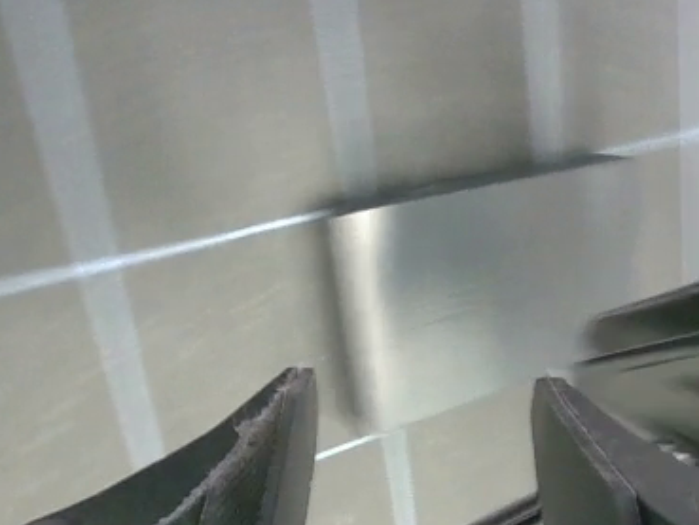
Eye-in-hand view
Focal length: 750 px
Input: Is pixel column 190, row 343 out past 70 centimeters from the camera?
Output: no
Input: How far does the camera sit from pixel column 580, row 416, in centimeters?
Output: Close to 11.4 centimeters.
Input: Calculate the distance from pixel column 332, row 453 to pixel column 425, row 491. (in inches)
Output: ~2.3 inches
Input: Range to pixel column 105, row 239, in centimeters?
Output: About 28.5 centimeters.
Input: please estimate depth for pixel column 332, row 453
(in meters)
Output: Its depth is about 0.341 meters.
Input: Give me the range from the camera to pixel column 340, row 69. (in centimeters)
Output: 31.1 centimeters from the camera.
